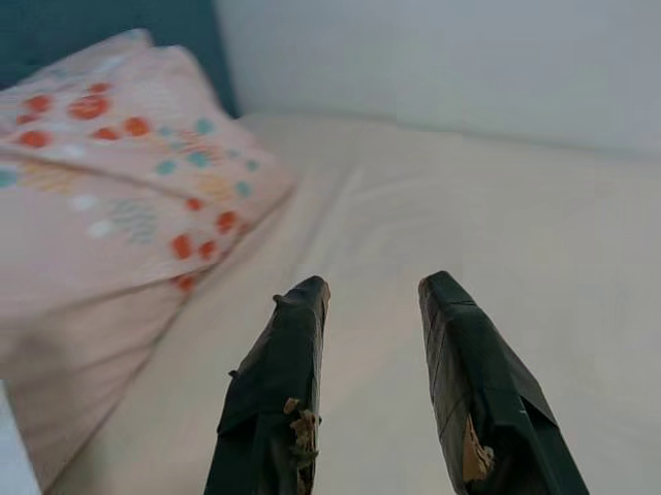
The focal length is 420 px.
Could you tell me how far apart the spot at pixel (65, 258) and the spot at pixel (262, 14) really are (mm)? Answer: Around 676 mm
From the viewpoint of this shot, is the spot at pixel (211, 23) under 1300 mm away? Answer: Yes
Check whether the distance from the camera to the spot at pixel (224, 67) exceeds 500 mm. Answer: Yes
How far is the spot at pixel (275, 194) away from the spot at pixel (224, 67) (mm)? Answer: Around 430 mm
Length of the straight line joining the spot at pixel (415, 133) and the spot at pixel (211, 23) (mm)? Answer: Around 482 mm
